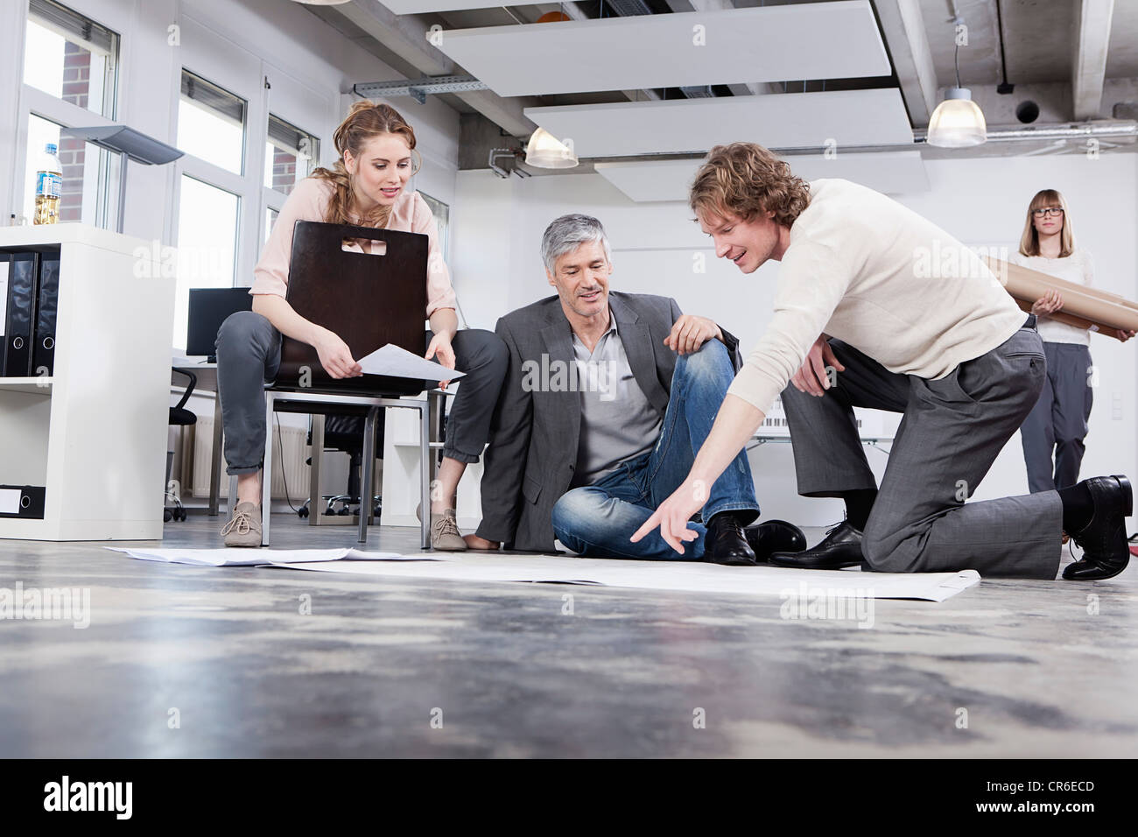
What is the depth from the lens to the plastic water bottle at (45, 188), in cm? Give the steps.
Edges: (51, 142), (46, 224)
Actual size across the line of sight ≈ 22.6 cm
Size in the image = √((51 - 46)² + (224 - 142)²) = 82 px
Focal length ≈ 1040 px
Depth = focal length · actual size / size in the image = 1040 · 22.6 / 82 = 286.6 cm
